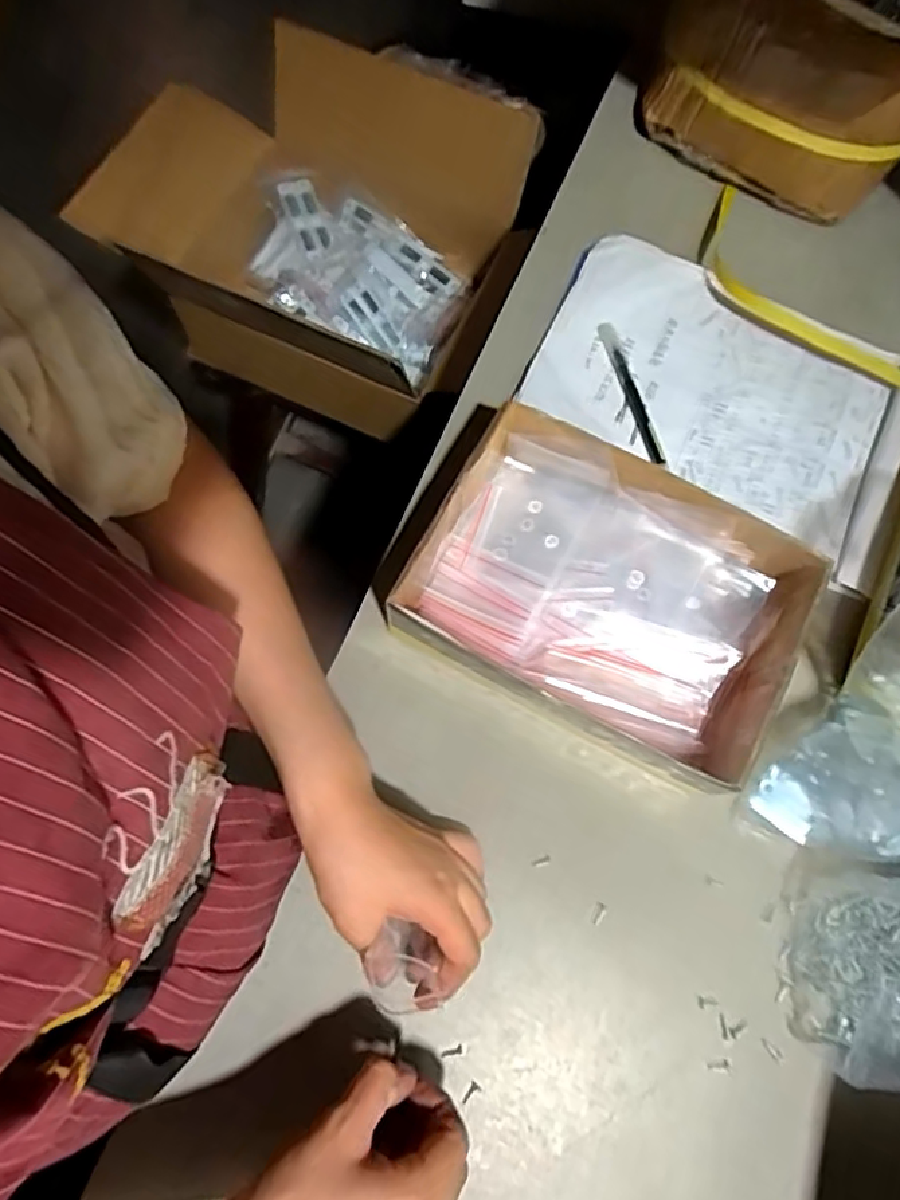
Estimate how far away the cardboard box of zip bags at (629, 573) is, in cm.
51.4
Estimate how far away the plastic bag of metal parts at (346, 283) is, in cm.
89.5
